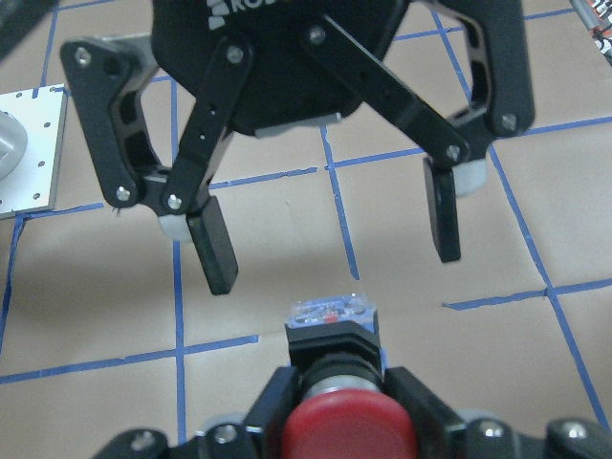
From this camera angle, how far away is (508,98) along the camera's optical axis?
5.94 inches

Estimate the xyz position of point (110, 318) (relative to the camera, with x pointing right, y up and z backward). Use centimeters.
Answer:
(-26.3, -11.9, -59.2)

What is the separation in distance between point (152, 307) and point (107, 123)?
1.558ft

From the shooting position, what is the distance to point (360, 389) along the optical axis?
130 mm

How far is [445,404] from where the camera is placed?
121 mm

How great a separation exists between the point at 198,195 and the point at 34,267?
581 mm

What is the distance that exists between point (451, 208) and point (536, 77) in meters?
0.666

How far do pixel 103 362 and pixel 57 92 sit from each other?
1.604 feet

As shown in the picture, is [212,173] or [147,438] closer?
[147,438]

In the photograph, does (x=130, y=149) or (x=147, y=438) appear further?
(x=130, y=149)

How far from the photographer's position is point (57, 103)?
29.89 inches

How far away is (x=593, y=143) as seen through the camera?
65.1 centimetres

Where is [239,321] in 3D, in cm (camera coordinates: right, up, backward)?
(-8.9, -11.9, -57.6)

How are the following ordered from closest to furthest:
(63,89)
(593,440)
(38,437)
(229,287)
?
(593,440), (229,287), (38,437), (63,89)

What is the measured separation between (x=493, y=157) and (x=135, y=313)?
552 mm

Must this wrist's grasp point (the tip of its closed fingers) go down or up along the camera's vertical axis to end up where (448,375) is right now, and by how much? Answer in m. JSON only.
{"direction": "down", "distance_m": 0.115}

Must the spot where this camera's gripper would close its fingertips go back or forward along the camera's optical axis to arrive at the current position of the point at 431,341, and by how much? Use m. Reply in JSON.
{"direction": "forward", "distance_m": 0.386}

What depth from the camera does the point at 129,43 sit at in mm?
158

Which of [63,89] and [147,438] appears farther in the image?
[63,89]

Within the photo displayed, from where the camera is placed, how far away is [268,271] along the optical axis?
604mm

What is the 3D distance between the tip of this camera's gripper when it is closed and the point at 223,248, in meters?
0.076

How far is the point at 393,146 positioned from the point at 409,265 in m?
0.193

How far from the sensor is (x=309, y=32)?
0.145m

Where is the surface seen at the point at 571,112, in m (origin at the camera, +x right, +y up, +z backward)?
(0.403, 0.180, -0.679)

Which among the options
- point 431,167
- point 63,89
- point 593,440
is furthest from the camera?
point 63,89

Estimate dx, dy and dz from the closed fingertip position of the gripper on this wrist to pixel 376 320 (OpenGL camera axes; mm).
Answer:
(16, 20, -22)

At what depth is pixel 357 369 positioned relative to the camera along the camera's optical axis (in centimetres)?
15.0
